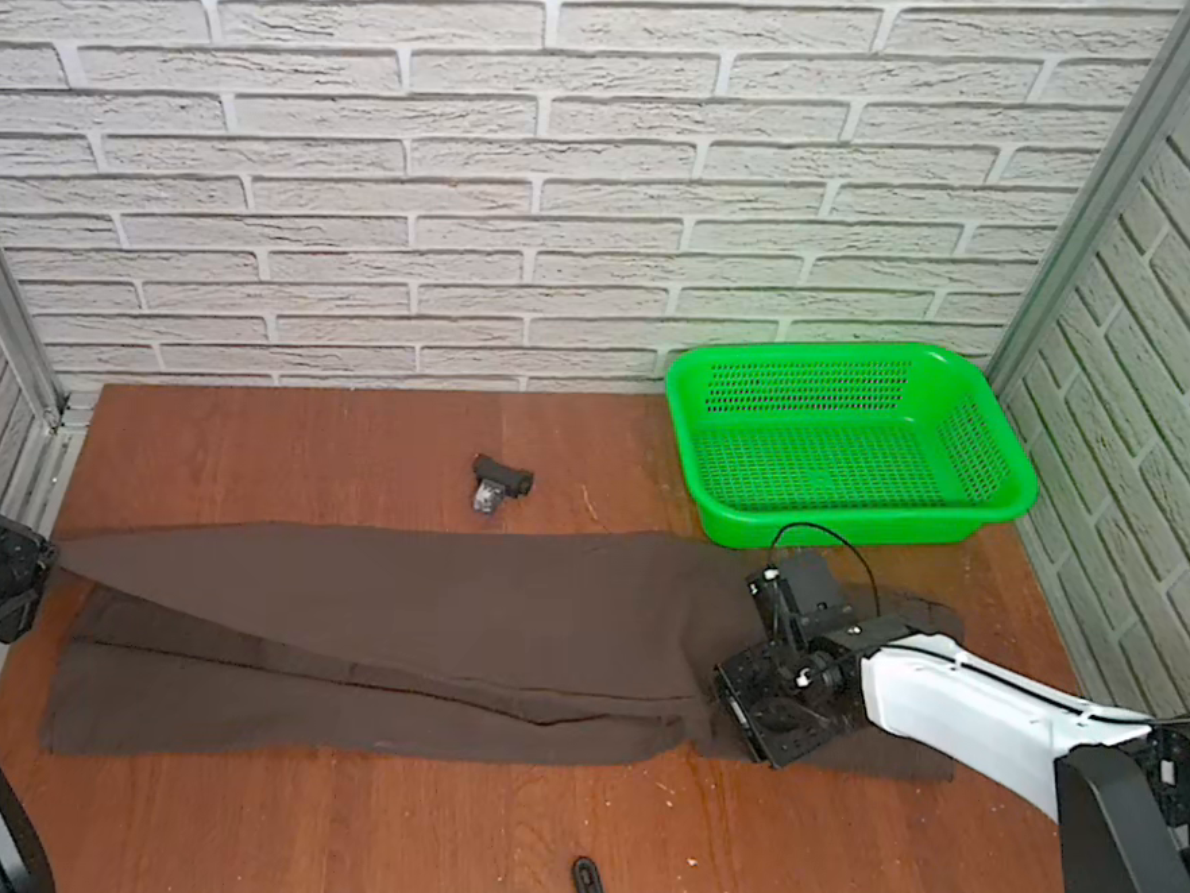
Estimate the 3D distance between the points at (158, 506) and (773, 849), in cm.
75.2
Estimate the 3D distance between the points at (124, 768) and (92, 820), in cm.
5.4
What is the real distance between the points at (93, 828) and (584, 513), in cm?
60.7
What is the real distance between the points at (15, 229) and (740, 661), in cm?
90.0
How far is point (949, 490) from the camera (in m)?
1.160
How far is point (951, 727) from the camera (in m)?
0.604
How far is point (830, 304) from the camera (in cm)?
118.3
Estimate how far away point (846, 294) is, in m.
1.177
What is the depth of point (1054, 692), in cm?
56.4
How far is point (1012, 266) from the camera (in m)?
1.139
